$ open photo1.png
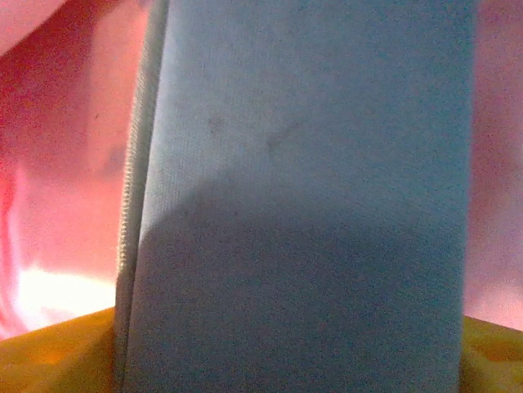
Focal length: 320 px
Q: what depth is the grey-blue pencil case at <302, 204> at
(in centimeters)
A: Its depth is about 6.8 cm.
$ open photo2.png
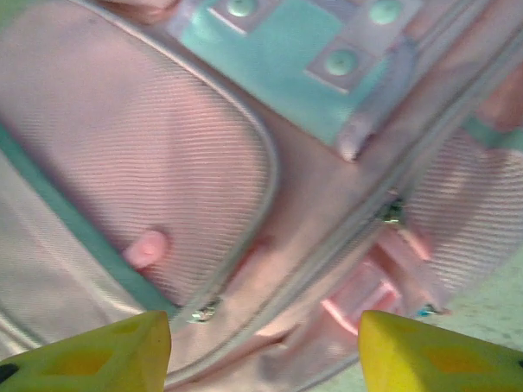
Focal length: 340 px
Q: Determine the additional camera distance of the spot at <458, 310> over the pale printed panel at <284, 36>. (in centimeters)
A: It's 4.7 cm deeper.
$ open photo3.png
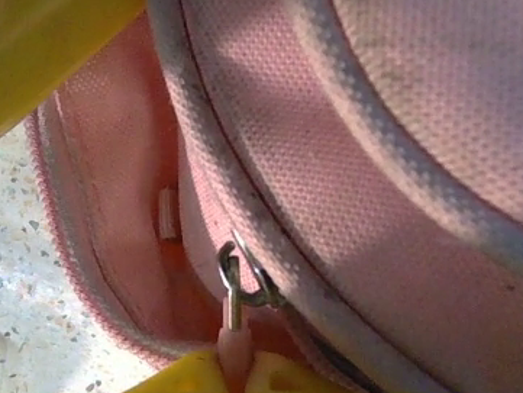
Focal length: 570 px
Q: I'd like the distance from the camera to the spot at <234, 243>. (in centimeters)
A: About 8.5 cm.
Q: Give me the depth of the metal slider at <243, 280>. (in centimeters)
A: I'd estimate 8.7 cm.
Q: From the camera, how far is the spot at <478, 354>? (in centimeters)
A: The depth is 7.1 cm.
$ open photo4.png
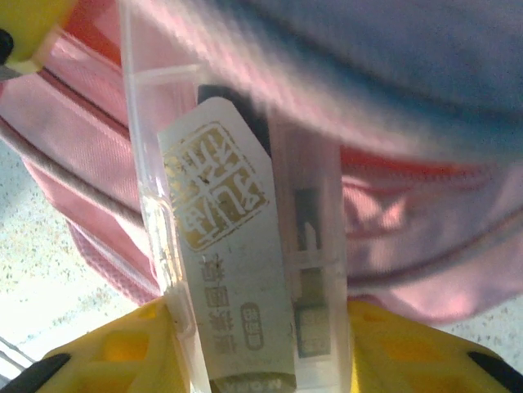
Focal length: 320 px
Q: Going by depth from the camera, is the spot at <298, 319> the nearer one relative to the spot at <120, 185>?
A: Yes.
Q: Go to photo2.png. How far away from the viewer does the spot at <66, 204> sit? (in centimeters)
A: The camera is 17.1 cm from the spot at <66, 204>.
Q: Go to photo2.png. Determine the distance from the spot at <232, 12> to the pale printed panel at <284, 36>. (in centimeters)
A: Around 3.0 cm.
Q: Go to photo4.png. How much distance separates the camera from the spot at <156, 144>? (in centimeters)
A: Looks like 7.2 cm.
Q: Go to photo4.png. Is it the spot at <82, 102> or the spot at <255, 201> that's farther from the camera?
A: The spot at <82, 102>, it's more distant.
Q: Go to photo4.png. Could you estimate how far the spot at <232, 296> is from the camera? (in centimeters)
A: Depth: 7.2 cm.
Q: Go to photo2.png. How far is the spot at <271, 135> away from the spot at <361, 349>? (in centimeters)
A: Close to 9.8 cm.
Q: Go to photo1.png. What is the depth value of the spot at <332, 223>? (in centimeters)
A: Approximately 6.7 cm.
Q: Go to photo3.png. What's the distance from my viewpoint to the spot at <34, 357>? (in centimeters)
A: Roughly 15.7 cm from the viewpoint.
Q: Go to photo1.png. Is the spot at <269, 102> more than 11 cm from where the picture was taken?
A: No.
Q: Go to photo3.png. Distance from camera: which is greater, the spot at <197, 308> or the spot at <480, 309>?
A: My answer is the spot at <197, 308>.
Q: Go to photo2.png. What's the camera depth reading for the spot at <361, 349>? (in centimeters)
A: Its depth is about 9.2 cm.
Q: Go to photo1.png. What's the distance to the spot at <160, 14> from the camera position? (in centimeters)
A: Maybe 7.0 cm.
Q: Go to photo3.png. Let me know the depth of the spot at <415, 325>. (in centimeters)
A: 7.3 cm.
